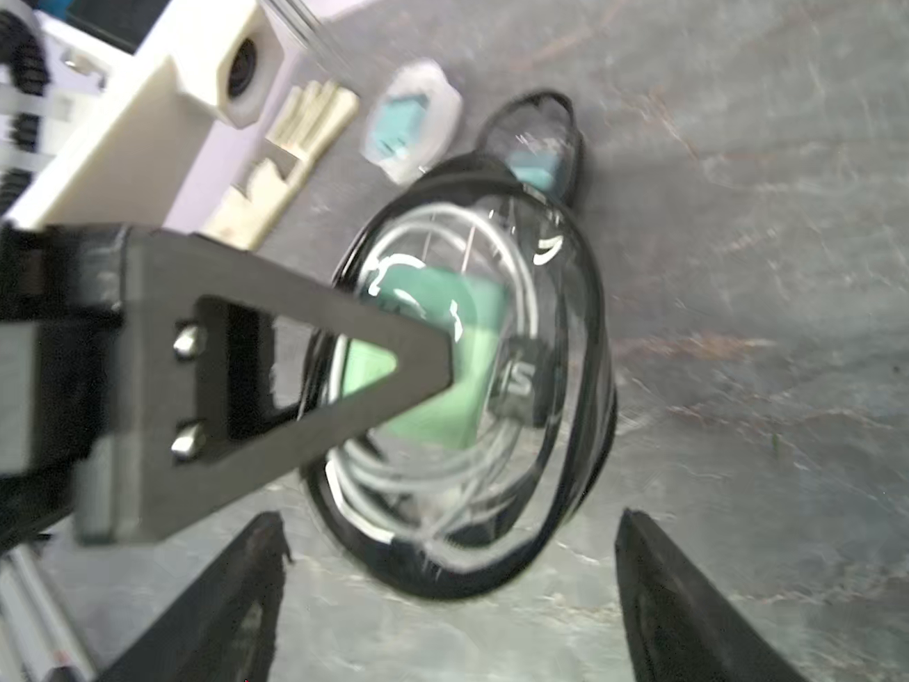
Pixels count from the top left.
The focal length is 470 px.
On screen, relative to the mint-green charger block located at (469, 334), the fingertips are lower.
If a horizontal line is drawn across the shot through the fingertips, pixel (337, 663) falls below it.
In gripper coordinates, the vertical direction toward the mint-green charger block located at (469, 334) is up.
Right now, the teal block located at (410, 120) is 0.347m from the gripper tips.
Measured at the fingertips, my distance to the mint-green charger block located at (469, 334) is 0.043m.
